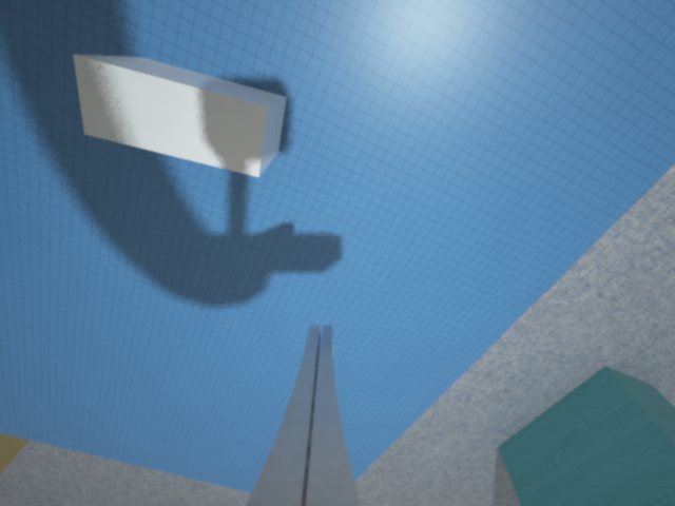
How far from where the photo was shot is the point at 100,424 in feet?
1.438

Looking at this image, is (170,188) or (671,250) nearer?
(170,188)

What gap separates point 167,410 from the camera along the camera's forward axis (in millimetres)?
419

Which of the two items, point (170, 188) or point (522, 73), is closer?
point (522, 73)

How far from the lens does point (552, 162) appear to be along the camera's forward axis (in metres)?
0.248

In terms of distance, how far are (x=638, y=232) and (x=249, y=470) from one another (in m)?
1.388

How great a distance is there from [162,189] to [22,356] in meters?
0.301

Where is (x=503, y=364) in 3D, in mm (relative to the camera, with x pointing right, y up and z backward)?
(752, -504, -1452)

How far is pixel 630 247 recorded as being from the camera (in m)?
1.138

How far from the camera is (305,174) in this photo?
0.257 meters

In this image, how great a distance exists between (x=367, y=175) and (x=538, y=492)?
1939mm

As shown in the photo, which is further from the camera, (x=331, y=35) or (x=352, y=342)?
(x=352, y=342)

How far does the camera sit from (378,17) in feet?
0.671

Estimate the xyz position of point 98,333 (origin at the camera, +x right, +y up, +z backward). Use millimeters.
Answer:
(-262, -88, -352)

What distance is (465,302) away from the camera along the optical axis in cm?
31.8

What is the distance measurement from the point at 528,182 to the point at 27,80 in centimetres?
37.9

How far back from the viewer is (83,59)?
0.164 meters
